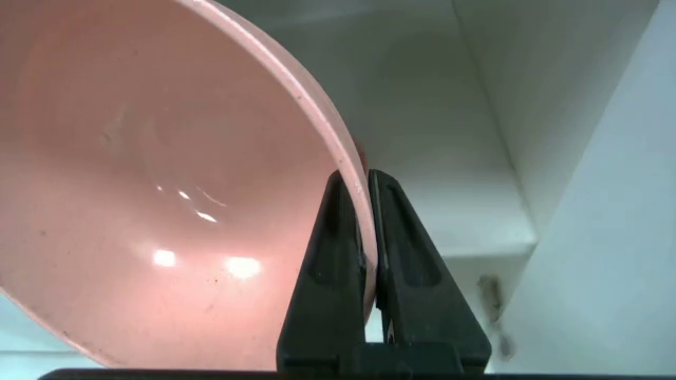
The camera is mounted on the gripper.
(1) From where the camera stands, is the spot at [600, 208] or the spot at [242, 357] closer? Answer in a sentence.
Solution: The nearer one is the spot at [242, 357].
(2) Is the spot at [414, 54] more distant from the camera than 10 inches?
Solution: Yes.
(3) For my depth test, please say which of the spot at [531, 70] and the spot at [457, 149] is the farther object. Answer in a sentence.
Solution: That's the spot at [457, 149].
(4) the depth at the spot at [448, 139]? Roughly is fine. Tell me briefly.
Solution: Looks like 17 inches.
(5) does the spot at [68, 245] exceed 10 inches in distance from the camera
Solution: No.
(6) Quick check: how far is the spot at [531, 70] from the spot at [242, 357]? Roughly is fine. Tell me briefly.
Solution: Best guess: 11 inches.
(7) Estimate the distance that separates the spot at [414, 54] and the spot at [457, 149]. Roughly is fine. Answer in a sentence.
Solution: The distance is about 9 inches.
